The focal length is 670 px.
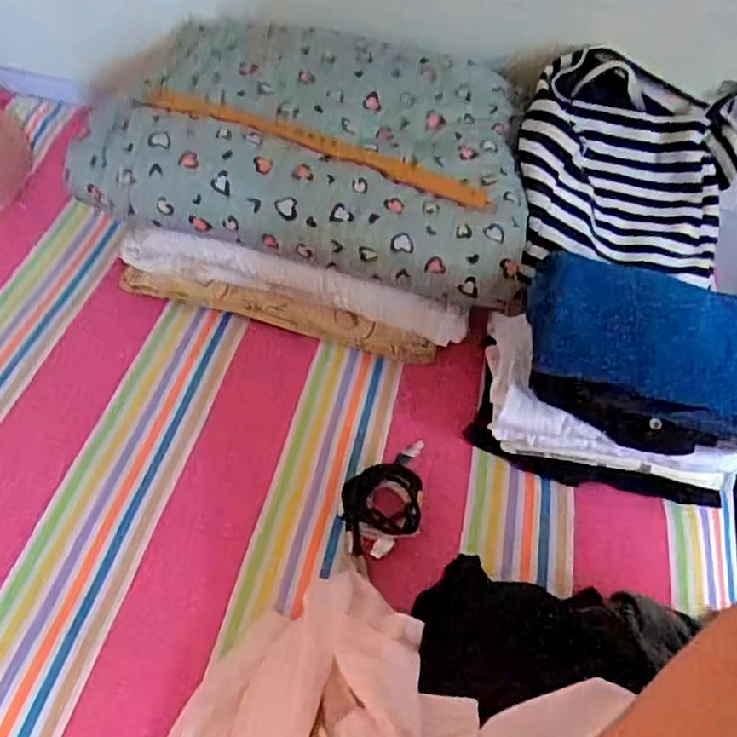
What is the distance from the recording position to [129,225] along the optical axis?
0.78 m

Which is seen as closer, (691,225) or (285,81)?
(285,81)

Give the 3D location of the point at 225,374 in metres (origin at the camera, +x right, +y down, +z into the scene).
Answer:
(-0.192, 0.008, 0.887)

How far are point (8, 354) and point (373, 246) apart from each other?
561mm

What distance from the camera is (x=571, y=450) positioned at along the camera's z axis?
73.3 cm

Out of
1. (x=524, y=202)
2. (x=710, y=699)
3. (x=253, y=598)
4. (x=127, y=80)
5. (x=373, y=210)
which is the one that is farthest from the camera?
(x=127, y=80)

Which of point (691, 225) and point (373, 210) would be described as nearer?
point (373, 210)

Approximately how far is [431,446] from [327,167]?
34.6cm

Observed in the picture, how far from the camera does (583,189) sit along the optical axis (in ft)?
2.83

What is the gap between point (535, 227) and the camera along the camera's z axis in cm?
83.0

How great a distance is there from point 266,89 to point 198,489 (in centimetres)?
51.8

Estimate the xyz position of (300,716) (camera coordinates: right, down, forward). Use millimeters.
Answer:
(-56, 288, 545)

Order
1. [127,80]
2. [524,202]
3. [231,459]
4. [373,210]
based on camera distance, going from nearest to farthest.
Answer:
[373,210] < [524,202] < [231,459] < [127,80]

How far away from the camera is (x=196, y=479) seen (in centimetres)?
89.5

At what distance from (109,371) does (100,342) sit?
0.05 meters

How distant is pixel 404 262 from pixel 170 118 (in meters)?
0.30

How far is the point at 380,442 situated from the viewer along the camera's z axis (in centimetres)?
87.5

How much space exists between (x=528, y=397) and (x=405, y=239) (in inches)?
8.61

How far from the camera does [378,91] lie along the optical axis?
82.3cm

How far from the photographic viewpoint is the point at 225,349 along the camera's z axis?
34.42 inches

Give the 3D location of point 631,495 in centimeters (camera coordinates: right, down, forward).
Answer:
(29.7, 14.3, 75.4)

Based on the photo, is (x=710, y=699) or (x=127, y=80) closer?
(x=710, y=699)

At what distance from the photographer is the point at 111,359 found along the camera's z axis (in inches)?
37.77
